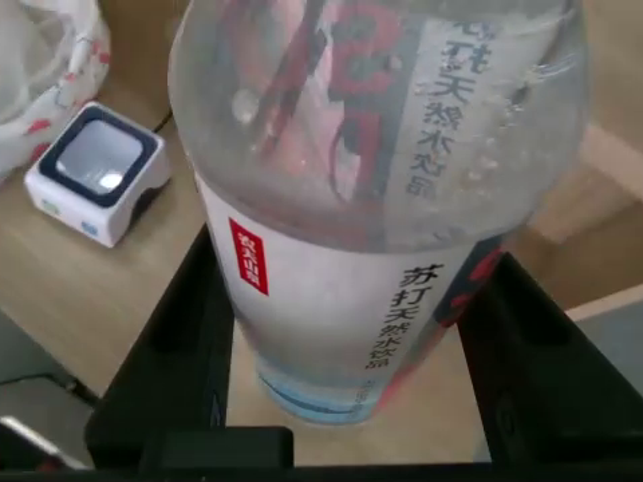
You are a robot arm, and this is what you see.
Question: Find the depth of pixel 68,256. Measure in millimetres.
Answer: Around 424 millimetres

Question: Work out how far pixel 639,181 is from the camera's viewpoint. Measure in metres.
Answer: Around 0.273 metres

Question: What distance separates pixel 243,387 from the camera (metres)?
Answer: Around 0.416 metres

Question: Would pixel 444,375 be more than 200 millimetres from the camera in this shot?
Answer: Yes

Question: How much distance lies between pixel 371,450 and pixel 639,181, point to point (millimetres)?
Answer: Around 320 millimetres

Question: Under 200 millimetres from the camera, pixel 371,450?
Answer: No

